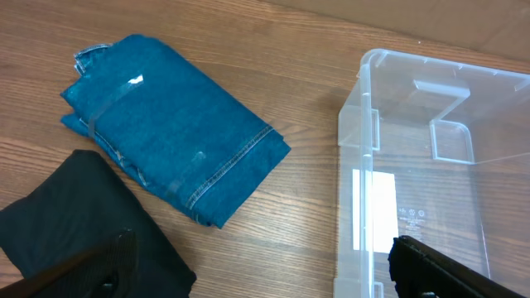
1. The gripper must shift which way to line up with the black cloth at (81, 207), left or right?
Left
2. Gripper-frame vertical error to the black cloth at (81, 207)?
13.9cm down
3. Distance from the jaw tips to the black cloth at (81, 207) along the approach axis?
19.6cm
